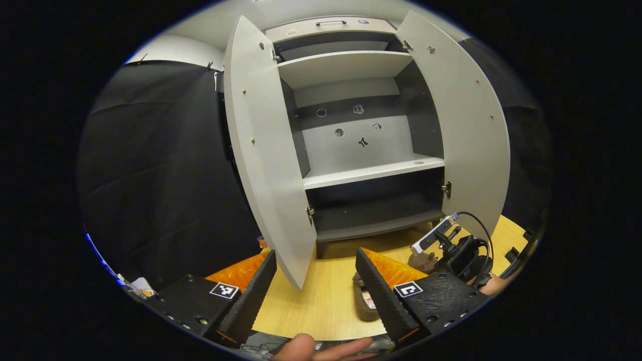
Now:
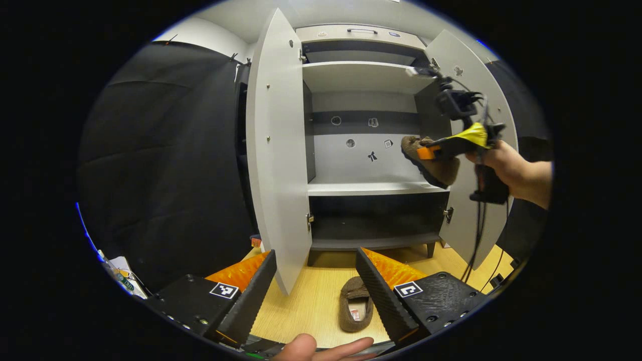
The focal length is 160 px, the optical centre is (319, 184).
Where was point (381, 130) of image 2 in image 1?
[368, 115]
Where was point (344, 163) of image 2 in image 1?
[337, 153]
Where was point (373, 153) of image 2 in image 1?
[363, 139]
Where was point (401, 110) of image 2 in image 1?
[384, 93]
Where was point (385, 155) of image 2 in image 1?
[375, 139]
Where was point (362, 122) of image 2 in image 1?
[347, 110]
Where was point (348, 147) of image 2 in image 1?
[338, 136]
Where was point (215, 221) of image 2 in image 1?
[222, 228]
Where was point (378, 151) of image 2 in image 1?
[368, 136]
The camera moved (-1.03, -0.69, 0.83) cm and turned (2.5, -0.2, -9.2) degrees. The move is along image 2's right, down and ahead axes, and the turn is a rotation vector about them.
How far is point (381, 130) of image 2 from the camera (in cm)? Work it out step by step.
In image 1: (368, 115)
Lens distortion: too large to triangulate
Depth: about 65.7 cm
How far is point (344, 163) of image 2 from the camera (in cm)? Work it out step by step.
In image 1: (337, 153)
Lens distortion: small
Corrected for the turn = (337, 153) rotated by (-2.5, 0.2, 9.2) degrees = (342, 163)
Shift in x = 342 - 344 = -2 px, too small to triangulate
Depth: about 70.2 cm
